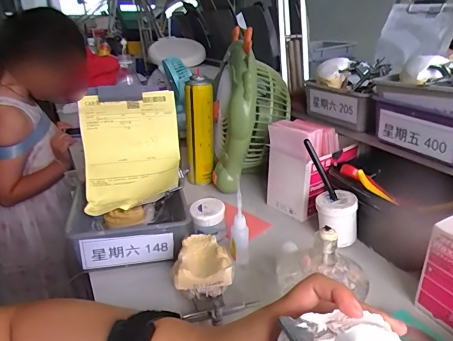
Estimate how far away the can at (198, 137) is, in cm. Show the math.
Endpoints: (198, 76), (200, 184)
Physical size ~ 20.3 cm
Size in the image = sqrt((200 - 198)**2 + (184 - 76)**2) = 108 px
Focal length ~ 370 px
Distance from the camera = focal length * physical size / size in the image = 370 * 20.3 / 108 = 69.5 cm
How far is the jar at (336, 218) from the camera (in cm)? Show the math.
Endpoints: (338, 189), (338, 247)
Physical size ~ 8.3 cm
Size in the image = 247 - 189 = 58 px
Distance from the camera = focal length * physical size / size in the image = 370 * 8.3 / 58 = 52.9 cm
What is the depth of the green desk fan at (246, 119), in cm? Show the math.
Endpoints: (238, 26), (234, 193)
Physical size ~ 31.7 cm
Size in the image = sqrt((238 - 234)**2 + (193 - 26)**2) = 167 px
Distance from the camera = focal length * physical size / size in the image = 370 * 31.7 / 167 = 70.2 cm
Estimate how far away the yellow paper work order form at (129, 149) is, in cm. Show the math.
Endpoints: (126, 85), (126, 210)
Physical size ~ 19.4 cm
Size in the image = 210 - 85 = 125 px
Distance from the camera = focal length * physical size / size in the image = 370 * 19.4 / 125 = 57.4 cm
